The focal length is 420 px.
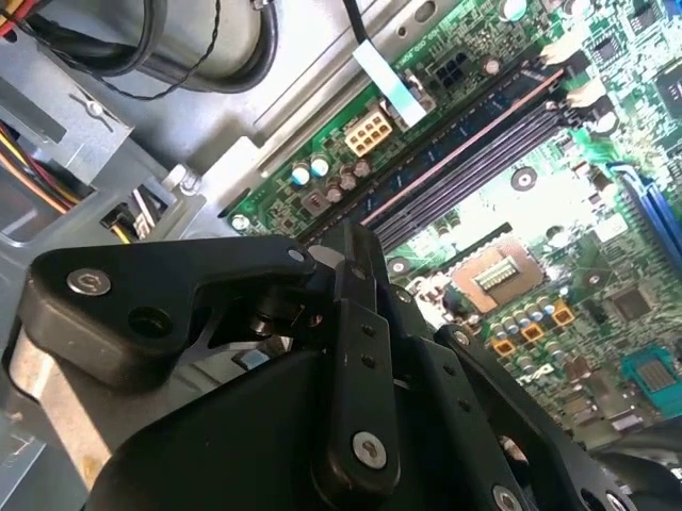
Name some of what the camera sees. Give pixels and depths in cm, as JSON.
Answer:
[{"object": "ram", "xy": [469, 139], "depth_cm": 15.3}]

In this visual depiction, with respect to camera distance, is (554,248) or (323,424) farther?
(554,248)

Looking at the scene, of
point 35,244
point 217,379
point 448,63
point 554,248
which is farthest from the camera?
point 217,379

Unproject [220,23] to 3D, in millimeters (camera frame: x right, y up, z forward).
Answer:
(-51, 98, 178)

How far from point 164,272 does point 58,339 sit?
21 millimetres

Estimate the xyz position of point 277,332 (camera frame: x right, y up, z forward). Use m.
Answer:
(-0.016, -0.020, 0.108)

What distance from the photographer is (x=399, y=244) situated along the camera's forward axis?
211mm

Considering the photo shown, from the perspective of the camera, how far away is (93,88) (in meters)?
0.141

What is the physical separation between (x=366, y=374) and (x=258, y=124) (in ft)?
0.511

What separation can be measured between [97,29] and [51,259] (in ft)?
0.504

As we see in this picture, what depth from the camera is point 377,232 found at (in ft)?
0.682

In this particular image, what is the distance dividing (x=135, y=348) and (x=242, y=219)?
0.497 ft

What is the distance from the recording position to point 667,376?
0.235 m

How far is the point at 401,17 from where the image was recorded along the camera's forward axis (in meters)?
0.171

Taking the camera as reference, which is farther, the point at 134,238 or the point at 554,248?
the point at 554,248

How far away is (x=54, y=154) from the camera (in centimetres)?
15.3

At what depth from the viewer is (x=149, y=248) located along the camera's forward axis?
0.084 m

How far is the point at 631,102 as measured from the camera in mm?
176
